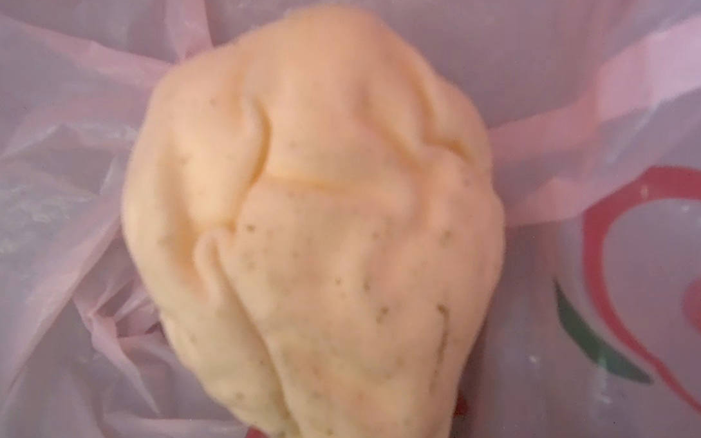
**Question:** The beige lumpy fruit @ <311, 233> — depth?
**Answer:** 2.7 in

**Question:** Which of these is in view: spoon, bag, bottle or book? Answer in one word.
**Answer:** Bag

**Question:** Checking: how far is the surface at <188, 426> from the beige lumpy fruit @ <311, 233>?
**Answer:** 3.1 in

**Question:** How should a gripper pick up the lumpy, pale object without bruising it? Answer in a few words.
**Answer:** Grip its sides gently

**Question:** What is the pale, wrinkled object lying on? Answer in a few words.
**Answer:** A thin plastic bag

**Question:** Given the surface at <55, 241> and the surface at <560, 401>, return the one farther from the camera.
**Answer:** the surface at <55, 241>

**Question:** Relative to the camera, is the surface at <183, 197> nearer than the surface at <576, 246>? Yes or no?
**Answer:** yes

